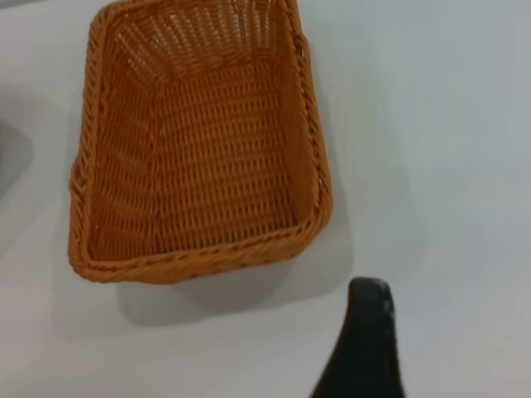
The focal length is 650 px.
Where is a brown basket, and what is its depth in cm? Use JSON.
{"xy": [201, 177], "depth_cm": 61.7}
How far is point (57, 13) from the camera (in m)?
0.792
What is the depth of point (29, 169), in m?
0.662
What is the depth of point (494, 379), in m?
0.470
